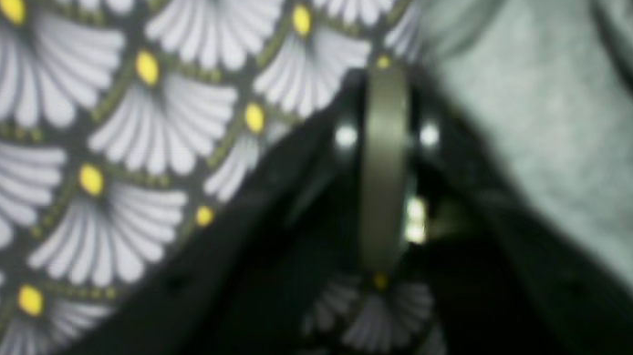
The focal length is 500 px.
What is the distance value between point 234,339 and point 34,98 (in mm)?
72

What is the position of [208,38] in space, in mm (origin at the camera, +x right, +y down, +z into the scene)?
(-25, -32, 116)

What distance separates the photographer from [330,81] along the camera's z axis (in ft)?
0.418

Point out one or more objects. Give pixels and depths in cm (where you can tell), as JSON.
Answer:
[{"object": "T-shirt", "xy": [582, 162]}, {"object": "cloth", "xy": [54, 72], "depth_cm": 10.7}]

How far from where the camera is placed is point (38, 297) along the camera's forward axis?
116mm

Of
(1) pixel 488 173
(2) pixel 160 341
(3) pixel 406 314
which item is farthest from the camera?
(3) pixel 406 314

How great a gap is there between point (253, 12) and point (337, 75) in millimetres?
26

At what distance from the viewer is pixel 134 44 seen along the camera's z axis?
11.1 cm

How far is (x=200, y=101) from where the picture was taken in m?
0.118

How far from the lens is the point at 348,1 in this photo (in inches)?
4.88

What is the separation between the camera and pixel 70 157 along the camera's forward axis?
0.112 meters

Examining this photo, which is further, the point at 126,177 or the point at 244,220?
the point at 126,177

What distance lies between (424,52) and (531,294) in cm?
7.9

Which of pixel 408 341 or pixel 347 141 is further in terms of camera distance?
pixel 408 341

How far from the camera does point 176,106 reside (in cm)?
11.7

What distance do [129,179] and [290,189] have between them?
0.165 ft

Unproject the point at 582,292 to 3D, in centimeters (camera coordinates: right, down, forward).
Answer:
(3.4, 1.5, 6.1)

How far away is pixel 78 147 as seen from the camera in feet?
0.369
